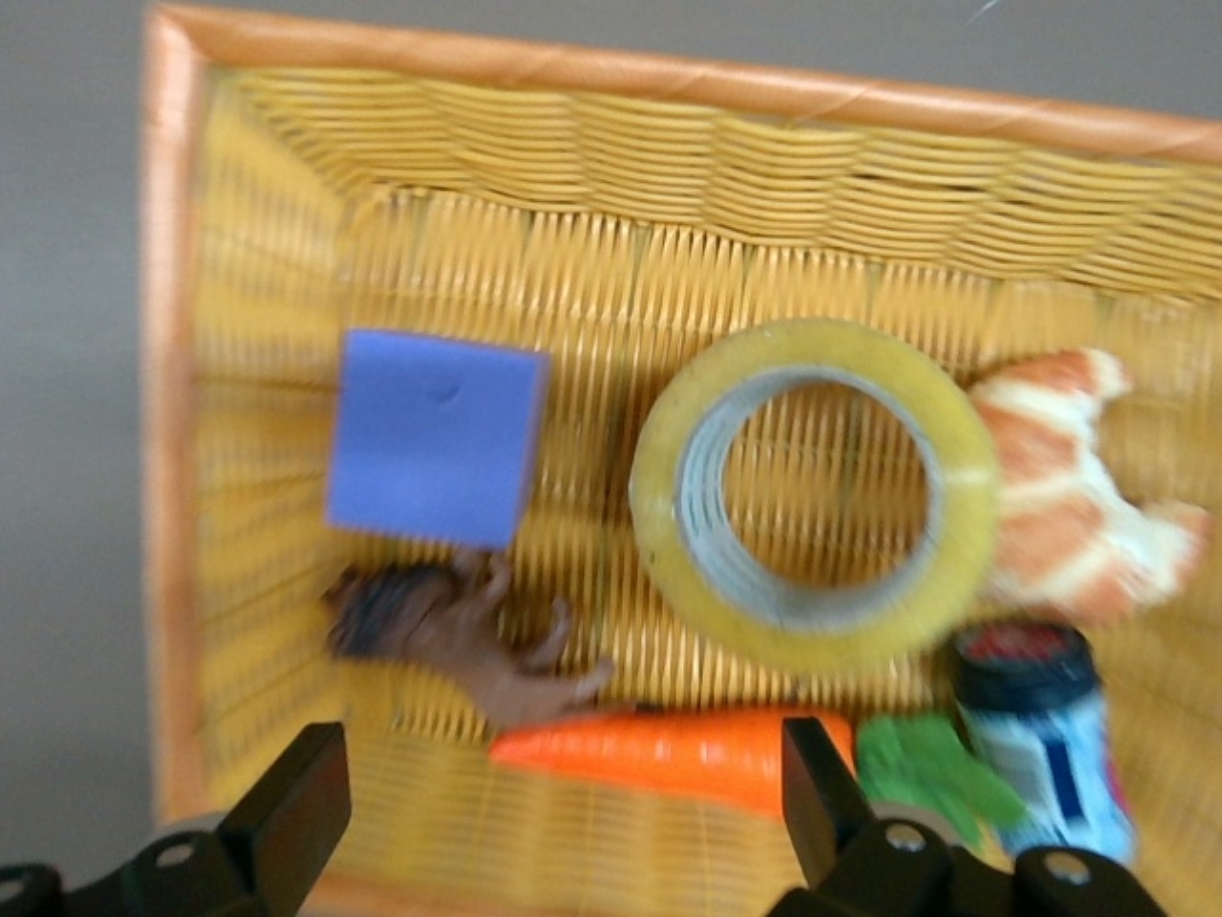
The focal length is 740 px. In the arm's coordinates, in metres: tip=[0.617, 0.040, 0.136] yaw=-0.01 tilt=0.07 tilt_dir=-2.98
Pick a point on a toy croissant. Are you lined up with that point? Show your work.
Toy croissant: at (1070, 501)
Going straight down, the gripper lands at: (608, 566)
Gap right in the picture ≈ 0.161 m
Gap up in the picture ≈ 0.034 m
Picture right, in the arm's axes = (cos(yaw), sin(yaw)) = (cos(-0.01), sin(-0.01)) = (1.000, -0.010)
Picture up, in the arm's axes = (-sin(yaw), cos(yaw)) = (0.010, 1.000)
Move = gap right × picture right + gap up × picture up = 0.161 × (1.000, -0.010) + 0.034 × (0.010, 1.000) = (0.161, 0.032) m
New position = tip + move = (0.617, 0.040) + (0.161, 0.032) = (0.778, 0.072) m
Length of the move = √(0.161² + 0.032²) = 0.164 m
Lined up (within 0.02 m)? 0.164 ≥ 0.02, so no
